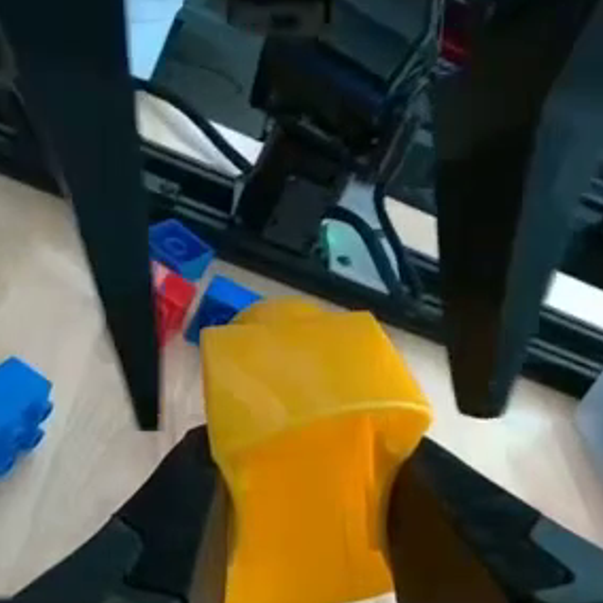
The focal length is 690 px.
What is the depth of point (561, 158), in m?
0.113
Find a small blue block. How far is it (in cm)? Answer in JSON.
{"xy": [179, 249], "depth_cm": 37.1}
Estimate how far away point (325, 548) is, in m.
0.098
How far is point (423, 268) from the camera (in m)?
0.473
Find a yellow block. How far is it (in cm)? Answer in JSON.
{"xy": [315, 402], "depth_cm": 9.4}
